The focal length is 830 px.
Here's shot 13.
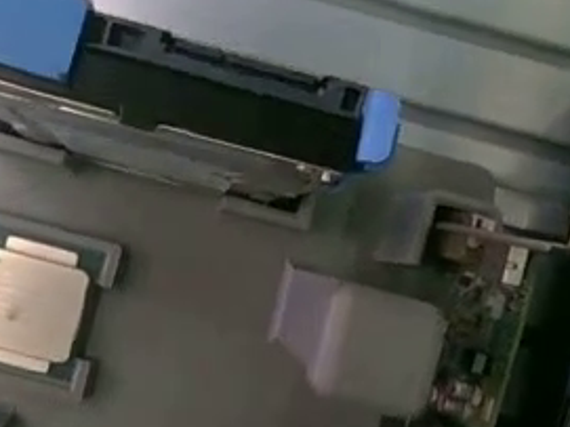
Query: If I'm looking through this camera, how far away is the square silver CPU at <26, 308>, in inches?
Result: 12.4 inches
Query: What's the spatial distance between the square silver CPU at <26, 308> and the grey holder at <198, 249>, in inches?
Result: 2.9 inches
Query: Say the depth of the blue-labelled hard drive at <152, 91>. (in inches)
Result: 7.5 inches
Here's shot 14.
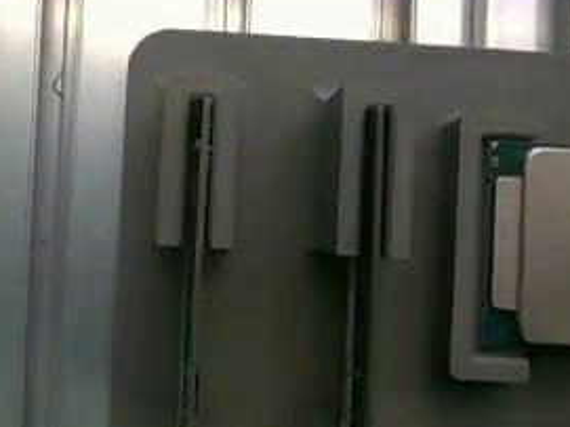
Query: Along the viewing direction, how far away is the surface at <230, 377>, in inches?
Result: 7.4 inches
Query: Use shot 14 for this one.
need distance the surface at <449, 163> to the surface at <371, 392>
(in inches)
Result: 2.1 inches
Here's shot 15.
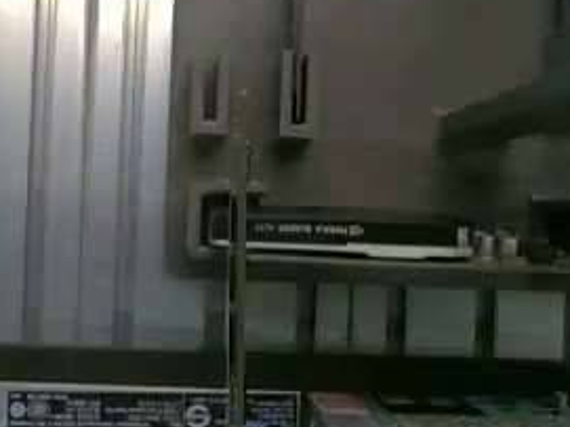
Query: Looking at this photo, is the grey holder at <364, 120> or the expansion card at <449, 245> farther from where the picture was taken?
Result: The grey holder
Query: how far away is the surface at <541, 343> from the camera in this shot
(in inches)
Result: 15.0 inches
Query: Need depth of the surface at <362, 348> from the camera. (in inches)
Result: 14.5 inches
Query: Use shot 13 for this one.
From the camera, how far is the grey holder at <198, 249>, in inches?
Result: 13.3 inches
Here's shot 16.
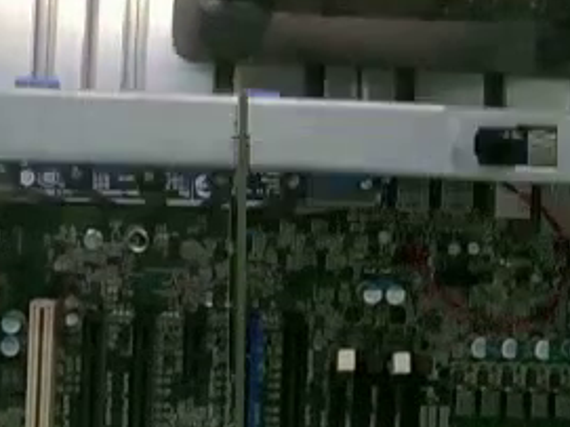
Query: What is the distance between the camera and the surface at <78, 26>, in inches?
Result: 13.8 inches
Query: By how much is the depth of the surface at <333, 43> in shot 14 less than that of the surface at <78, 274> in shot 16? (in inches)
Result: 5.4 inches
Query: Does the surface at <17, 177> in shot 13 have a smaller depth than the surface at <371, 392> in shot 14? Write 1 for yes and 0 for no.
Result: 0
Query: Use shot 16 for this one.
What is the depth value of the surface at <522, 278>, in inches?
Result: 14.1 inches
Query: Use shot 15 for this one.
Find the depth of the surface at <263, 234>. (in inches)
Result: 11.2 inches
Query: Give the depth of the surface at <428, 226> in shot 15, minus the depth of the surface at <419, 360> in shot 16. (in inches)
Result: -2.0 inches
